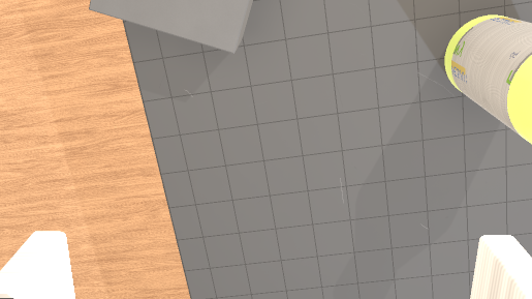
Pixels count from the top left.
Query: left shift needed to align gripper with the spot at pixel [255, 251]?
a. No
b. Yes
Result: b.
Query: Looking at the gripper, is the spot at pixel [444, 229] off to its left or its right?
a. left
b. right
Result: b.
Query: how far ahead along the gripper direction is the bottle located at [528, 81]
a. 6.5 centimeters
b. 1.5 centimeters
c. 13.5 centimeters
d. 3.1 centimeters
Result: c.
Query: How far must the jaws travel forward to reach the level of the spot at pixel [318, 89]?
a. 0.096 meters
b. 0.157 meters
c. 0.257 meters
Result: c.
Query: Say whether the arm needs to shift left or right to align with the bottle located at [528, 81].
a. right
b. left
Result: a.
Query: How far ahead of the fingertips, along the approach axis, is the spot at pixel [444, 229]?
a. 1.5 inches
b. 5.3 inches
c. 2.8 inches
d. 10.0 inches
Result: d.
